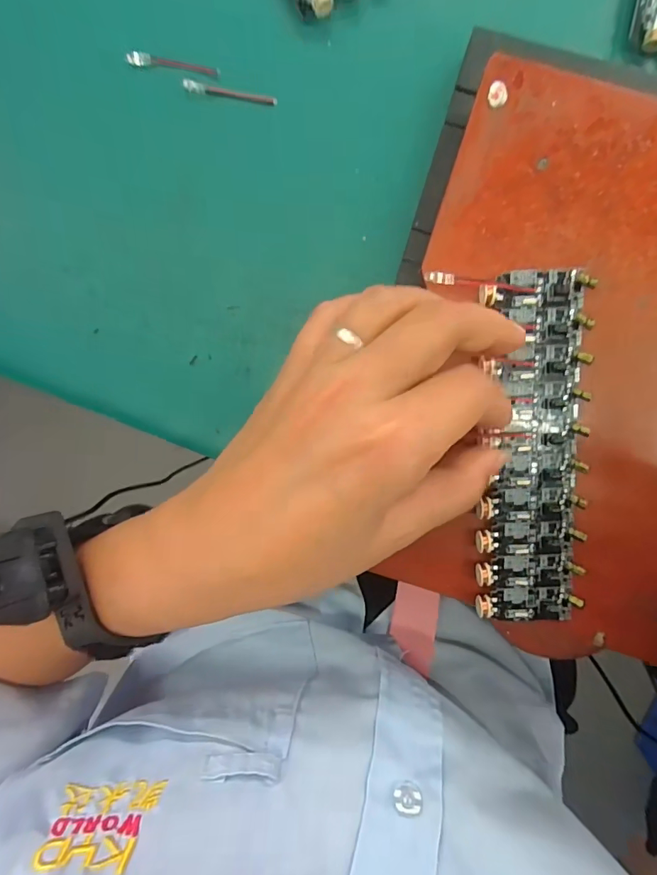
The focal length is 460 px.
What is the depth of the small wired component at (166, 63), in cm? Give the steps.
Edges: (125, 58), (217, 71)
Physical size ≈ 4.7 cm
Apparent size = √((217 − 125)² + (71 − 58)²) = 93 px
Distance = focal length × physical size / apparent size = 460 × 4.7 / 93 = 23.2 cm
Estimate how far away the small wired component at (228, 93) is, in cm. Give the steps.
Edges: (182, 84), (276, 105)
Physical size ≈ 4.9 cm
Apparent size = √((276 − 182)² + (105 − 84)²) = 96 px
Distance = focal length × physical size / apparent size = 460 × 4.9 / 96 = 23.5 cm
